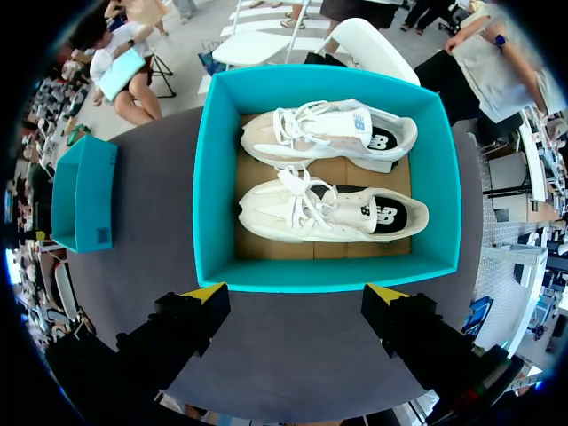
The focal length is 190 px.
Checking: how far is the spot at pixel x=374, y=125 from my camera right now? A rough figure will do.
That's 11 inches.
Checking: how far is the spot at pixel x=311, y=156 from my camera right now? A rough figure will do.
That's 11 inches.
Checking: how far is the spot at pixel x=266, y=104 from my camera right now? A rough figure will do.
That's 12 inches.
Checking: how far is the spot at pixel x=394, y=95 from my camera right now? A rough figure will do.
That's 9 inches.
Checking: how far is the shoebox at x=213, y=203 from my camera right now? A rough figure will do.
That's 9 inches.
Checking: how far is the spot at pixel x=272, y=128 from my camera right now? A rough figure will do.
That's 10 inches.
